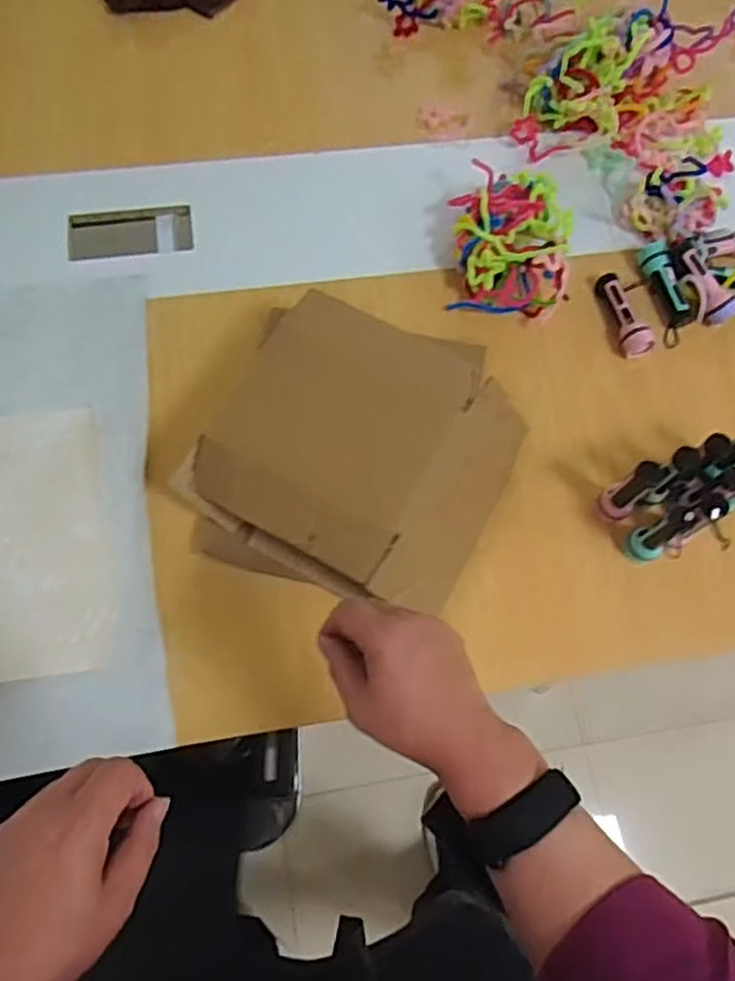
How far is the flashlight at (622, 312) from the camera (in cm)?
82.0
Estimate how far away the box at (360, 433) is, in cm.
70.0
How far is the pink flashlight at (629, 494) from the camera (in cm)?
70.8
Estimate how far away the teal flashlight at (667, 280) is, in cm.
84.1
